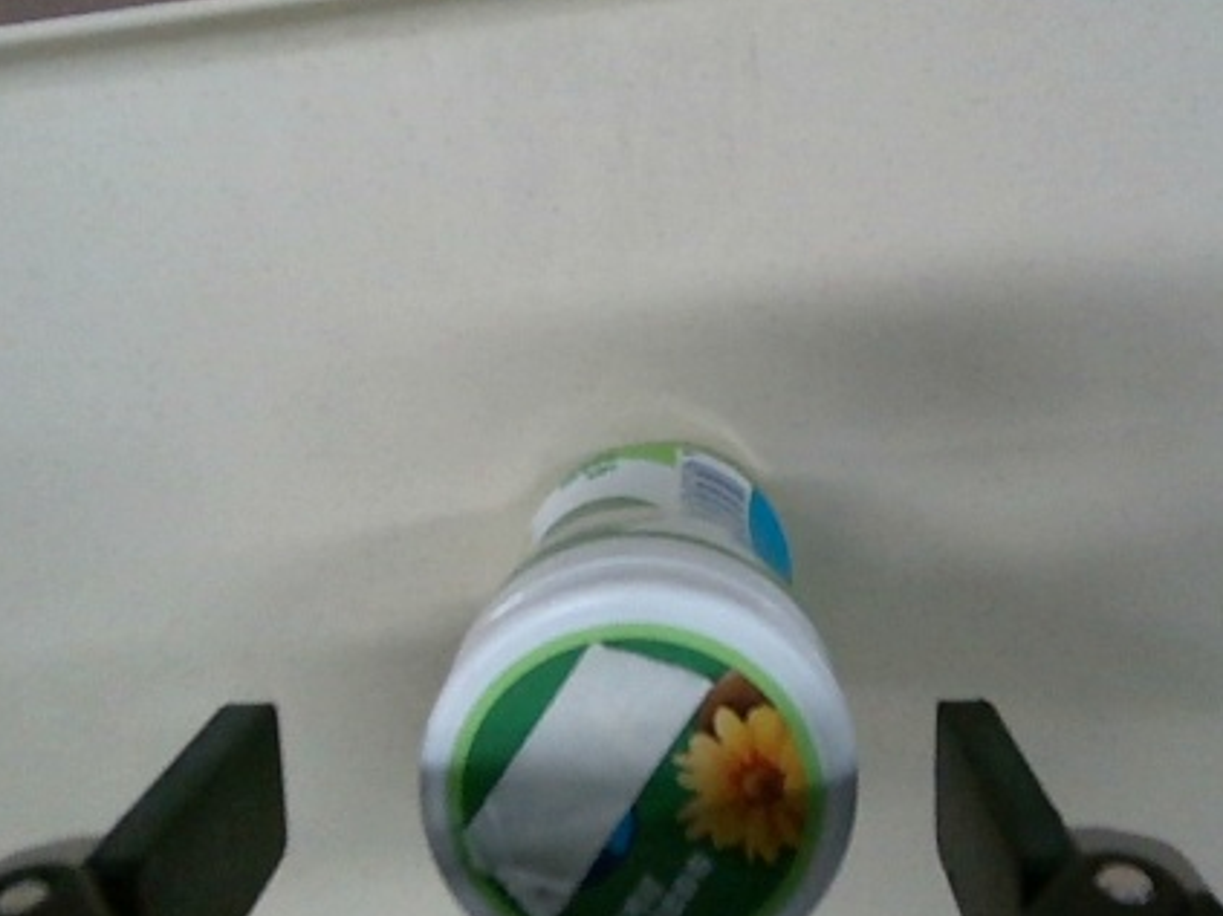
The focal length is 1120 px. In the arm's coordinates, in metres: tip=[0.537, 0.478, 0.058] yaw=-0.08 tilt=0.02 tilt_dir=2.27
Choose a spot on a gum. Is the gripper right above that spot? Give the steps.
Gum: at (640, 827)
Going straight down, the gripper lands at: (614, 710)
Error right in the picture ≈ 0.005 m
Error up in the picture ≈ -0.007 m
Picture right, in the arm's axes = (cos(yaw), sin(yaw)) = (cos(-0.08), sin(-0.08)) = (0.997, -0.080)
Picture up, in the arm's axes = (-sin(yaw), cos(yaw)) = (0.080, 0.997)
Move = error right × picture right + error up × picture up = 0.005 × (0.997, -0.080) + (-0.007) × (0.080, 0.997) = (0.004, -0.007) m
New position = tip + move = (0.537, 0.478) + (0.004, -0.007) = (0.541, 0.471) m
Distance to move = √(0.004² + (-0.007)²) = 0.008 m
Lined up (within 0.02 m)? 0.008 < 0.02, so yes
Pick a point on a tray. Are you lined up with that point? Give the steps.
Tray: at (1134, 212)
Going straight down, the gripper lands at: (614, 710)
Error right in the picture ≈ 0.096 m
Error up in the picture ≈ 0.066 m
Picture right, in the arm's axes = (cos(yaw), sin(yaw)) = (cos(-0.08), sin(-0.08)) = (0.997, -0.080)
Picture up, in the arm's axes = (-sin(yaw), cos(yaw)) = (0.080, 0.997)
Move = error right × picture right + error up × picture up = 0.096 × (0.997, -0.080) + 0.066 × (0.080, 0.997) = (0.101, 0.058) m
New position = tip + move = (0.537, 0.478) + (0.101, 0.058) = (0.638, 0.536) m
Distance to move = √(0.101² + 0.058²) = 0.116 m
Lined up (within 0.02 m)? 0.116 ≥ 0.02, so no
